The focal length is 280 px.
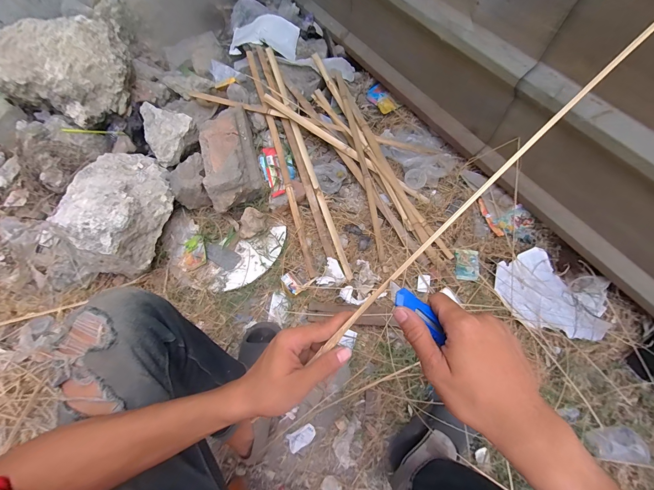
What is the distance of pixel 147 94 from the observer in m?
1.018

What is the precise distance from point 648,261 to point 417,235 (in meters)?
0.573

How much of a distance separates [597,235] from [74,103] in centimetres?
157.0

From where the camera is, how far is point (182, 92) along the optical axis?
1.035 meters

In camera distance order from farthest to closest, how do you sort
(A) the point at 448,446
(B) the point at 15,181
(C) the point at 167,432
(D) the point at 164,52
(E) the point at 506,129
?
1. (D) the point at 164,52
2. (B) the point at 15,181
3. (E) the point at 506,129
4. (A) the point at 448,446
5. (C) the point at 167,432

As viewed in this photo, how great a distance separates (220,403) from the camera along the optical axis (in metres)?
0.305

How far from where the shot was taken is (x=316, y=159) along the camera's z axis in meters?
1.016

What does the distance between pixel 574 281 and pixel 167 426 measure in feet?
3.234

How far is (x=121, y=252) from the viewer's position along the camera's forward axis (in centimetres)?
70.2

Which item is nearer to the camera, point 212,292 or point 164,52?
point 212,292

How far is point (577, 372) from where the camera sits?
703 mm

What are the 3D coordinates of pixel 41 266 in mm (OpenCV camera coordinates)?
(-816, 61, 812)

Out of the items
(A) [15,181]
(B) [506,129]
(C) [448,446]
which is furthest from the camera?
(A) [15,181]

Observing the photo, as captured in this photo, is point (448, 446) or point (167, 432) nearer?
point (167, 432)

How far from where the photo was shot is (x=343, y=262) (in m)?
0.866

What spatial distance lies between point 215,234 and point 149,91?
603mm

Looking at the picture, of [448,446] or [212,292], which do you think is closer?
[448,446]

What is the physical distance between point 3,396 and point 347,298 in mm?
896

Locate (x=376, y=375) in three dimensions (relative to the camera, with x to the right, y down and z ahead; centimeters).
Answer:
(12.7, 33.4, 73.0)

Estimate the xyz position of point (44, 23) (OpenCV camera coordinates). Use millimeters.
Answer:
(-825, -646, 830)

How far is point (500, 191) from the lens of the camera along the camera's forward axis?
896mm

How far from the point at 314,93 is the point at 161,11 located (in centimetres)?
70.9

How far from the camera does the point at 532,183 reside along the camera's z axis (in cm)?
83.3
